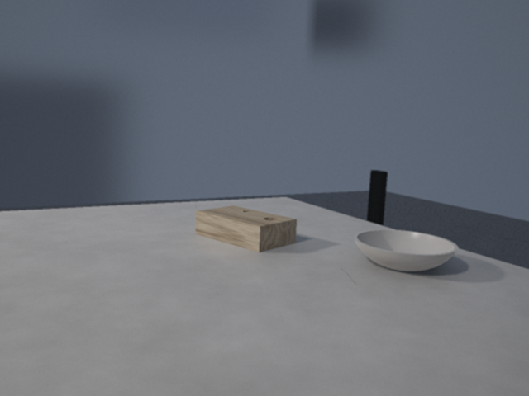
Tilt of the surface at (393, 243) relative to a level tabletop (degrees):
44°
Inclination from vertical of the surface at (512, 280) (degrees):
90°
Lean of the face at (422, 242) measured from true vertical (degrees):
38°
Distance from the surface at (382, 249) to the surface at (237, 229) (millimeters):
142 millimetres
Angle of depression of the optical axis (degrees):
9°
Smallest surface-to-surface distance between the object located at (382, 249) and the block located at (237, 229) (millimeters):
65 millimetres
